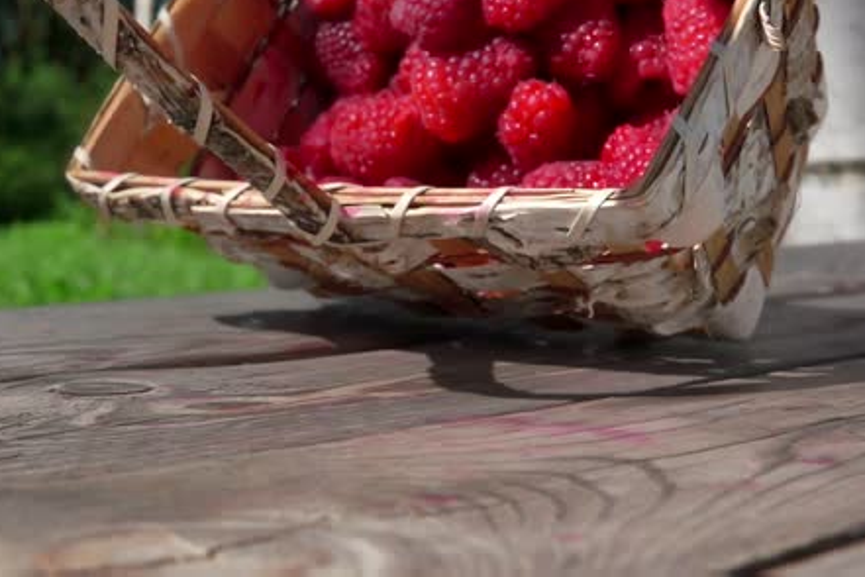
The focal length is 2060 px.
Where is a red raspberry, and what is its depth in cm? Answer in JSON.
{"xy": [465, 87], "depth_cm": 37.9}
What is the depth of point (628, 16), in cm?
38.4
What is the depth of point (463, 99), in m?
0.38
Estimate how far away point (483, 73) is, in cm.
38.1
